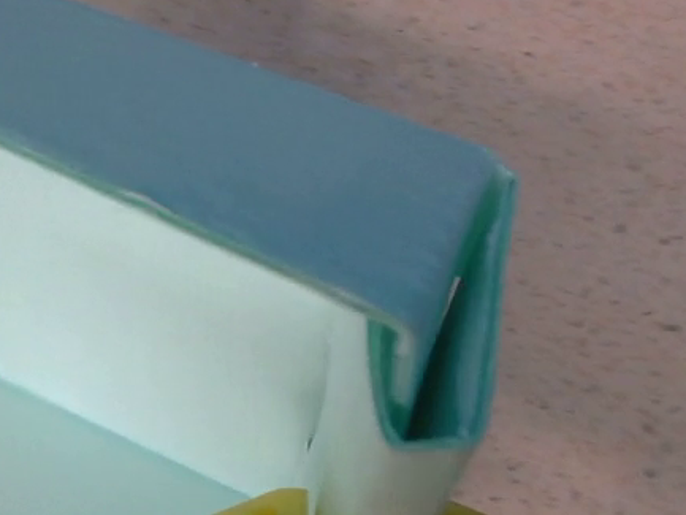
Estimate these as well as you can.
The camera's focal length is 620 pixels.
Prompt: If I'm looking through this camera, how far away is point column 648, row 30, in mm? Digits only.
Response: 308

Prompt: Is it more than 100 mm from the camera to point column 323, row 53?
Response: yes

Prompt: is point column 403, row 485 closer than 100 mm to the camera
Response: yes

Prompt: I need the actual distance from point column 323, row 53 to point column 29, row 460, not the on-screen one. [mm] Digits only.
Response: 213

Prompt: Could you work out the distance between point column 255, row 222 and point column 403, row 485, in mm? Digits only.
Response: 31

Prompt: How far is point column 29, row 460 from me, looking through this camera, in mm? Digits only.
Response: 142

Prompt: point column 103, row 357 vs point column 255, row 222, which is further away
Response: point column 103, row 357

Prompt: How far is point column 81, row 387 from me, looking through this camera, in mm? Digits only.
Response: 146

